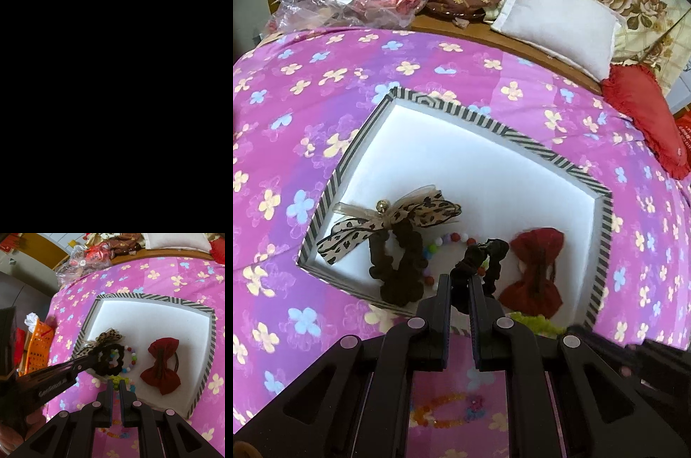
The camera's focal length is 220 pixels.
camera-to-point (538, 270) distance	8.7 inches
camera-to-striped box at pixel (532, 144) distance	9.6 inches
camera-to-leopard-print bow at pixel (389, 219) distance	7.7 inches
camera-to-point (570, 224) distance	10.6 inches
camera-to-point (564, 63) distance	18.1 inches
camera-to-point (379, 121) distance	8.8 inches
